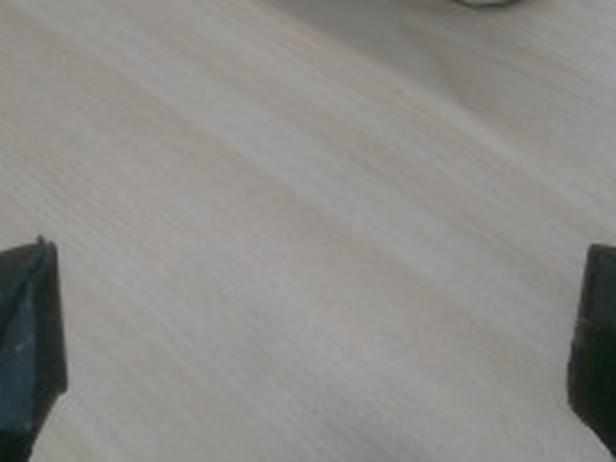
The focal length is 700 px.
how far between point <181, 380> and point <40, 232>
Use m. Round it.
About 0.06 metres.
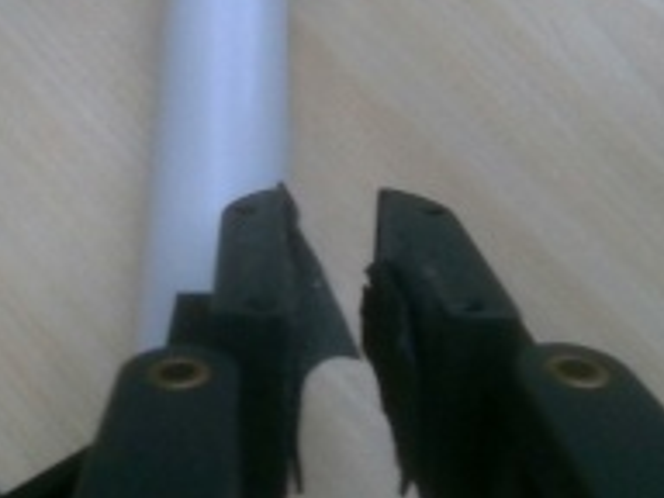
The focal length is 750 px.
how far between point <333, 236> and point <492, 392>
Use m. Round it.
About 0.08 metres.
